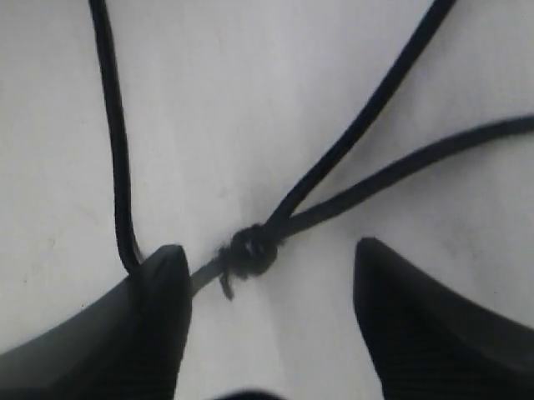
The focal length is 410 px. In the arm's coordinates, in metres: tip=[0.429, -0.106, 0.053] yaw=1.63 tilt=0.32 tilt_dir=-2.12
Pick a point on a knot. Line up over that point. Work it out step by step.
Knot: pixel (250, 250)
Spot straight below the gripper: (309, 224)
Offset right in the image ≈ -0.027 m
Offset up in the image ≈ -0.013 m
Image right, in the arm's axes = (cos(yaw), sin(yaw)) = (cos(1.63), sin(1.63)) = (-0.059, 0.998)
Image up, in the arm's axes = (-sin(yaw), cos(yaw)) = (-0.998, -0.059)
Move = offset right * image right + offset up * image up = -0.027 * (-0.059, 0.998) + (-0.013) * (-0.998, -0.059) = (0.015, -0.026) m
Goal = tip + move = (0.429, -0.106) + (0.015, -0.026) = (0.444, -0.132) m
Distance to move = sqrt(0.015^2 + (-0.026)^2) = 0.030 m
Lined up before the move (within 0.02 m)? 0.030 >= 0.02, so no
